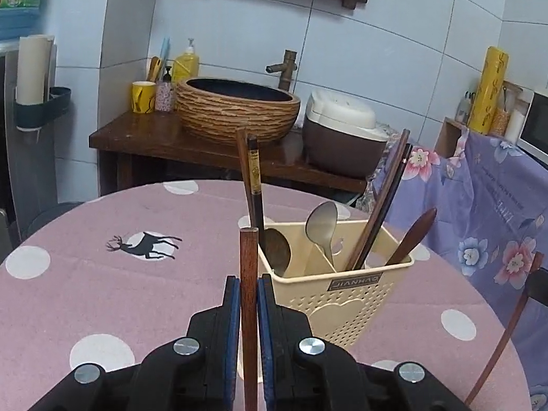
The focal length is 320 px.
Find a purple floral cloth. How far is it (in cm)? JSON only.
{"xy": [502, 209], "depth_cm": 78.3}
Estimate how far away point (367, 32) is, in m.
1.048
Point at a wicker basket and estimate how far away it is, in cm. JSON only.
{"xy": [209, 114], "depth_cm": 81.9}
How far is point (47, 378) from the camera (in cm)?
23.3
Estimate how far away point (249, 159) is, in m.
0.228
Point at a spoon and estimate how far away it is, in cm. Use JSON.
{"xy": [322, 221], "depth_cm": 26.7}
